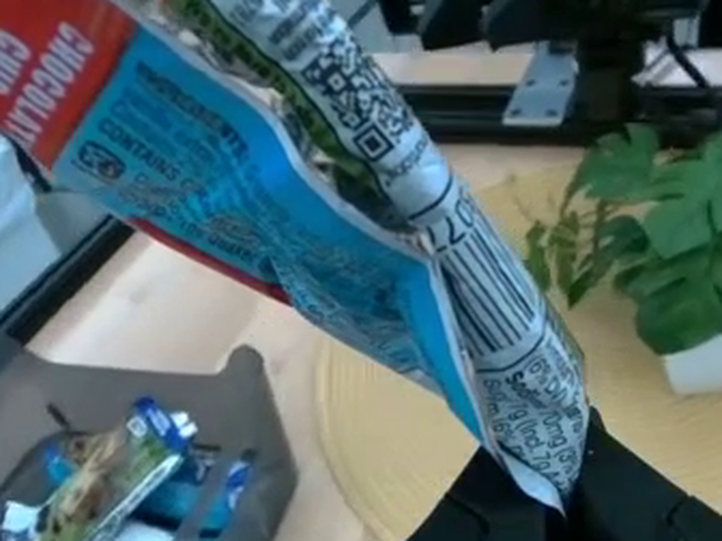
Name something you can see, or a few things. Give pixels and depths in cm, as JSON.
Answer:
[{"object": "granola bar", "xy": [314, 196], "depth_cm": 7.7}]

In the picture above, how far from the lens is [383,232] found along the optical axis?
0.260 feet

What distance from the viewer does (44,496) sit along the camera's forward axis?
0.394 metres

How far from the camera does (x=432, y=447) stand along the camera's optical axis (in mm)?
373

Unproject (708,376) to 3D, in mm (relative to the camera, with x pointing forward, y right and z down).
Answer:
(335, 179, 55)

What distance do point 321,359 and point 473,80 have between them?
1.194 ft

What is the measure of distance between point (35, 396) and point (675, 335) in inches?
14.11

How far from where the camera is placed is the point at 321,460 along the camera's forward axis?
1.275 feet

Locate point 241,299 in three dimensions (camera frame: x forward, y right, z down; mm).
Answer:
(521, -84, 22)

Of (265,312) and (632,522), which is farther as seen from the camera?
(265,312)

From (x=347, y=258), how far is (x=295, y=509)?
317 millimetres

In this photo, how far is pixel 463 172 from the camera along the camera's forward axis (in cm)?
57.5

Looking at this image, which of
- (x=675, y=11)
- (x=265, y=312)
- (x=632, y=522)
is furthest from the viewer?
(x=265, y=312)

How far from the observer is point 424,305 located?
0.080 m

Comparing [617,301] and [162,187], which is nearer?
[162,187]

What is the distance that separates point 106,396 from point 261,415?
106 mm

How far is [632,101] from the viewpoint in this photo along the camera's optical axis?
1.749ft

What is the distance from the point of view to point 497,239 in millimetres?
84
